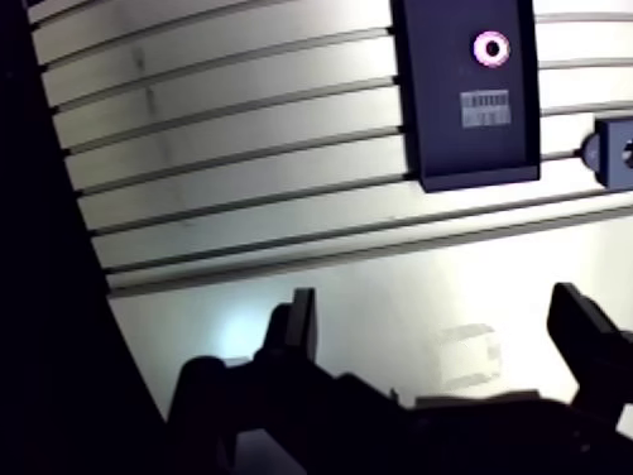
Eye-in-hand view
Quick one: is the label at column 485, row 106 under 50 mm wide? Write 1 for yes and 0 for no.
1
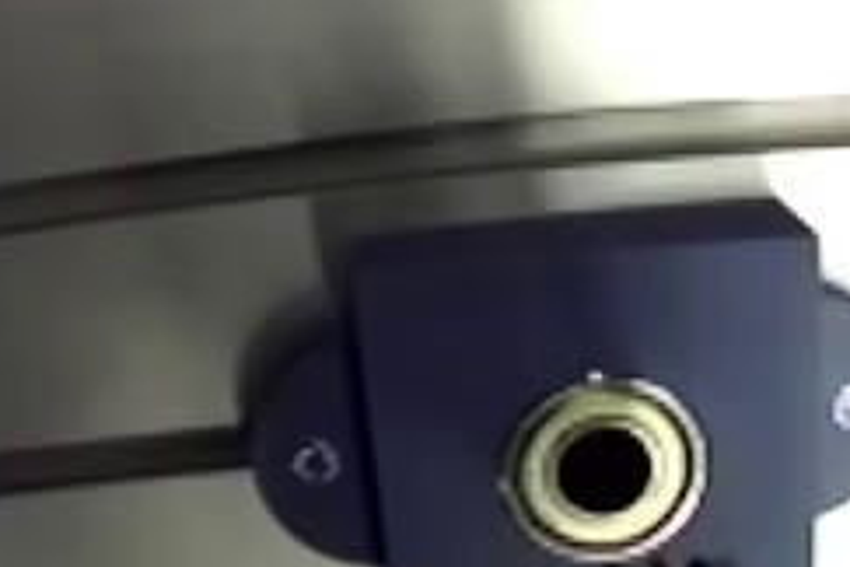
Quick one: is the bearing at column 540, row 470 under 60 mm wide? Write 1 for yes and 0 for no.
1
